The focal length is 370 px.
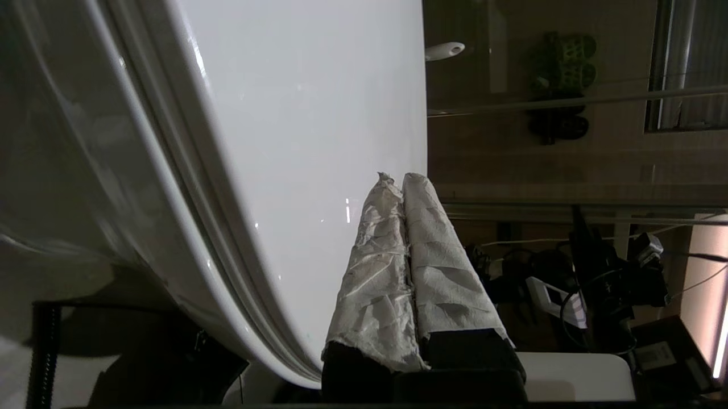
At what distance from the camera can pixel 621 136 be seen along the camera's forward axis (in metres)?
1.608

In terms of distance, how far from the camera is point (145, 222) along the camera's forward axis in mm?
227

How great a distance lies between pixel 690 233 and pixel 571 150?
562 mm

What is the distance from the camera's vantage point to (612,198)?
1.215 m

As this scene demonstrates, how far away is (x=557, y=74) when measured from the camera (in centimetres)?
161.5

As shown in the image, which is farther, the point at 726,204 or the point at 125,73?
the point at 726,204

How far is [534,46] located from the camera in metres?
1.622

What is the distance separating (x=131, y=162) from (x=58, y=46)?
0.062m

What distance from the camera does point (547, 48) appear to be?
159.9 centimetres

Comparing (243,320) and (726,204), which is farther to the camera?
(726,204)

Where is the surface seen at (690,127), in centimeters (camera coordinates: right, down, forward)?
(135.3, -34.8, 151.1)

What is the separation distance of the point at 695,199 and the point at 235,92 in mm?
1422

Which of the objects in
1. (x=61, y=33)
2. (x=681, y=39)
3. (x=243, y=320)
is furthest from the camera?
(x=681, y=39)

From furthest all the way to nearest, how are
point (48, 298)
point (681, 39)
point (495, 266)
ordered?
point (681, 39) → point (495, 266) → point (48, 298)

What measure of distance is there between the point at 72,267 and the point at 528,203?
1.276 m

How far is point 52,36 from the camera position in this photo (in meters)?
0.175

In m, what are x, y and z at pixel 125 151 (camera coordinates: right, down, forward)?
(-0.132, -0.033, 0.201)

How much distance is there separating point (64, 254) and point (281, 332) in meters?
0.430

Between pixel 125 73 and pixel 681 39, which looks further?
pixel 681 39

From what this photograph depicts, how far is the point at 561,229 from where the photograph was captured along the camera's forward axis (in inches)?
50.73

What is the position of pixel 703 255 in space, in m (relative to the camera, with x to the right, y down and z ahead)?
(1.370, 0.179, 1.469)

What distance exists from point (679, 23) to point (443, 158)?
41.82 inches

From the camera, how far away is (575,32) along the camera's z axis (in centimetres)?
153.3
